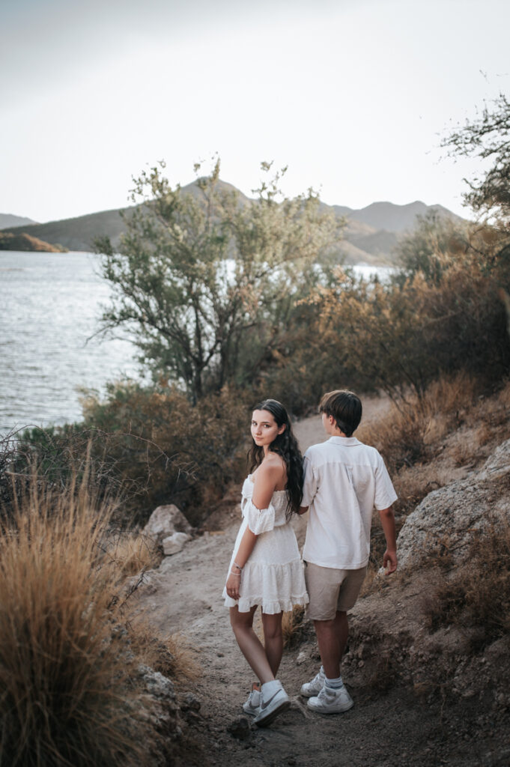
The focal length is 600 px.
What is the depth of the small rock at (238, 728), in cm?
316.8
